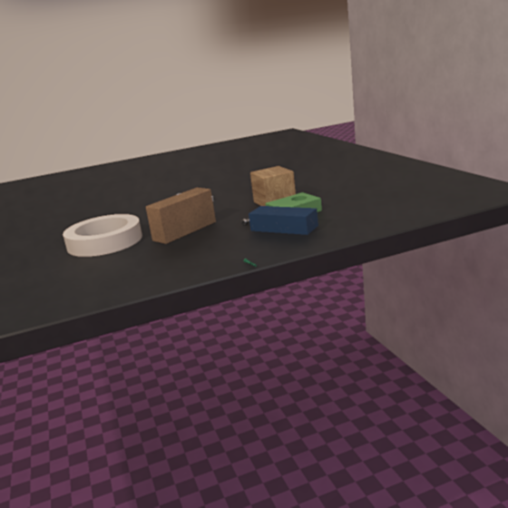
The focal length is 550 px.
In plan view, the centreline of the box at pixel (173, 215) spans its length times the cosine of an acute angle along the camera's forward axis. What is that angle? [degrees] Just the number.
45
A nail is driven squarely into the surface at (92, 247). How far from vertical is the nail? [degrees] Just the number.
90
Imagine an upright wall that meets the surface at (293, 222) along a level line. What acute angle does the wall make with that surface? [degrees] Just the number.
0
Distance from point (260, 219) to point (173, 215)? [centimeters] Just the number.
12.0
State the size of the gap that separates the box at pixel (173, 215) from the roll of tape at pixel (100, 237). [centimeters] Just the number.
2.3
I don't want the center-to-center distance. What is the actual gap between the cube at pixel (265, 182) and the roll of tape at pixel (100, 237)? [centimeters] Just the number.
18.9
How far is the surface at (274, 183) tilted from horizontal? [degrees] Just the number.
90
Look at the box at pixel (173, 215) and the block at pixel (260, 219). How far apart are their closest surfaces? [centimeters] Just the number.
7.4
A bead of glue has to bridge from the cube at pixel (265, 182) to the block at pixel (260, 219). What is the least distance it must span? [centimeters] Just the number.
5.9
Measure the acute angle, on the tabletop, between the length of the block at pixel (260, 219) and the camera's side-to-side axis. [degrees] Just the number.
29
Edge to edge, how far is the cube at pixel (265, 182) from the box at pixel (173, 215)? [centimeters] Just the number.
8.4
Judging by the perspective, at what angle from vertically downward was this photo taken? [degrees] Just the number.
69
